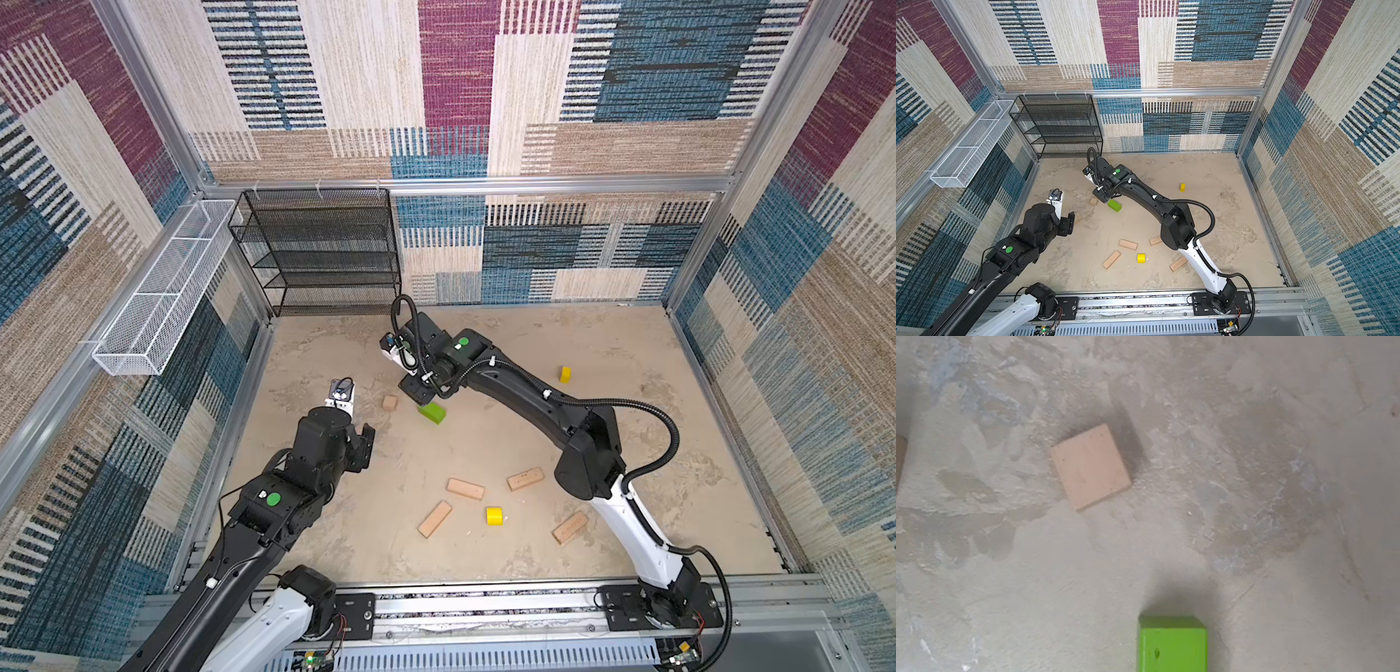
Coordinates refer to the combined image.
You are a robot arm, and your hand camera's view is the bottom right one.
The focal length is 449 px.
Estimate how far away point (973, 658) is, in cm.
21.1
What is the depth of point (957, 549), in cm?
21.4
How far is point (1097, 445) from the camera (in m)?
0.20
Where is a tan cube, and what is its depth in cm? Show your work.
Pixel: (1091, 466)
Edges: (1075, 435), (1104, 499)
Span in pixels = √((1104 − 1075)² + (499 − 435)²) = 70 px
True span ≈ 3.0 cm
Depth = focal length × true span / span in pixels = 449 × 3.0 / 70 = 19.2 cm
